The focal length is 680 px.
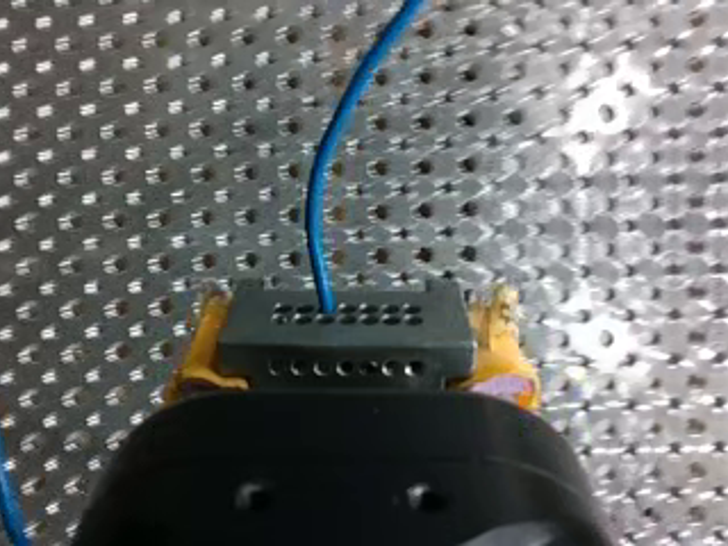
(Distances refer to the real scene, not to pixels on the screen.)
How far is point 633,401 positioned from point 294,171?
18.6 centimetres

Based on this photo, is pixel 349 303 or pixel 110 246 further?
pixel 110 246

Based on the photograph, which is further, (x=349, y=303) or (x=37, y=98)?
(x=37, y=98)

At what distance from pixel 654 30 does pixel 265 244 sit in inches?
7.83

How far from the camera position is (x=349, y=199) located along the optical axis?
311 millimetres

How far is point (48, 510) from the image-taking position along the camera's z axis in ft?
1.020

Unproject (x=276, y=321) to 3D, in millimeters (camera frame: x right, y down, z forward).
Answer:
(-15, 9, 120)

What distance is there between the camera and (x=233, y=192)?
31.1 centimetres

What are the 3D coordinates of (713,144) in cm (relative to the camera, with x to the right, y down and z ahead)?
(15.6, -5.7, 31.1)

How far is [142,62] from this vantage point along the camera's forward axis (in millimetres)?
311

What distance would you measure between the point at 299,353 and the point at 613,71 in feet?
0.833

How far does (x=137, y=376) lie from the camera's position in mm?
313

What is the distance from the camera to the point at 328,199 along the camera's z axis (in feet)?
1.019

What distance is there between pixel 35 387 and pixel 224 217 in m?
0.117

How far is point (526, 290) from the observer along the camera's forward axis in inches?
12.24

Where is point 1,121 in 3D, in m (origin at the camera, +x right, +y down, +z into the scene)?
(-0.166, -0.069, 0.310)

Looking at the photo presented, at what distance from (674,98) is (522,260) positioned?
3.88 inches

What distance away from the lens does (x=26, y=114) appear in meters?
0.310

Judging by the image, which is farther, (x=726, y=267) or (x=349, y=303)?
(x=726, y=267)

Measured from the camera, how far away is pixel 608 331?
0.312 m
